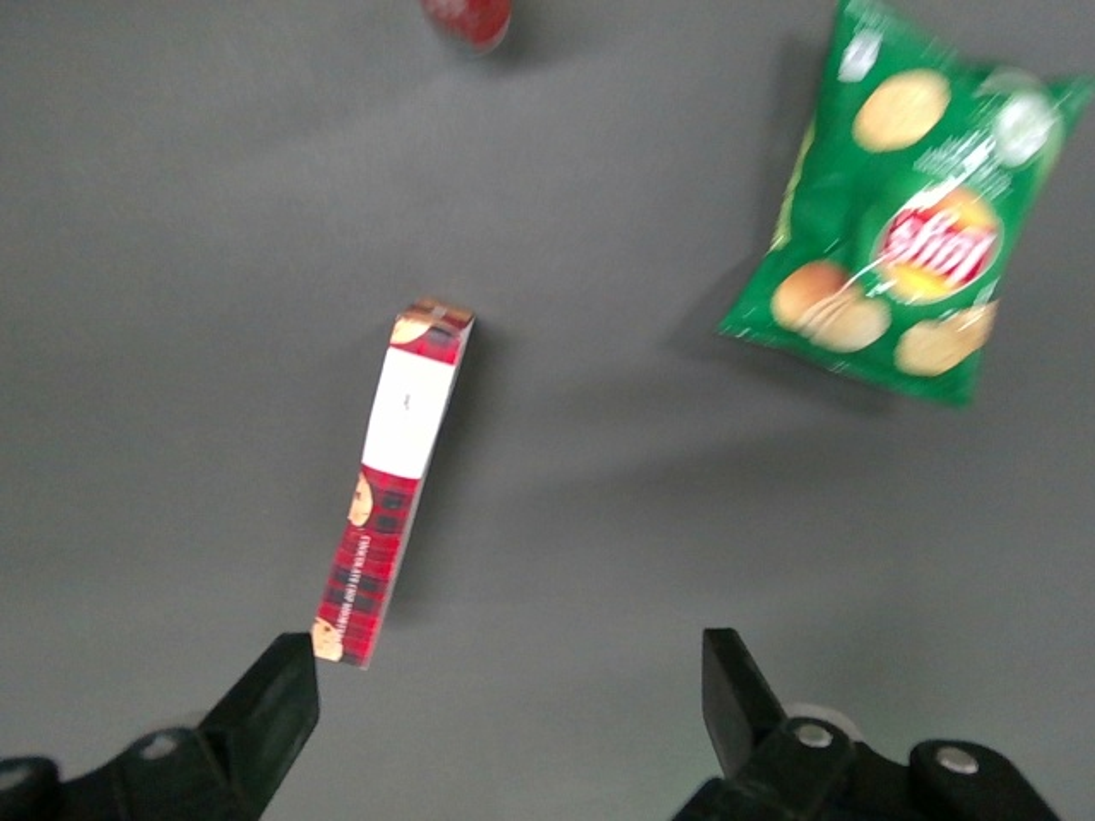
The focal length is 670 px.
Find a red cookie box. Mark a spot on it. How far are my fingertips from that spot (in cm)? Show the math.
Where the fingertips would meet: at (503, 632), depth ≈ 16.3 cm
Red cookie box: at (394, 488), depth ≈ 38.5 cm
Ahead = object depth - fingertip depth = 38.5 - 16.3 = 22.2 cm
Right of the fingertips ≈ -7.9 cm
Down from the fingertips ≈ -1.2 cm
Straight-line distance = sqrt(ahead^2 + right^2 + down^2) = sqrt(22.2^2 + (-7.9)^2 + (-1.2)^2) = 23.6 cm
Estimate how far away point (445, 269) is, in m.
0.45
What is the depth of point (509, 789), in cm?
55.7
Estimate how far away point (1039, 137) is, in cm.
36.7
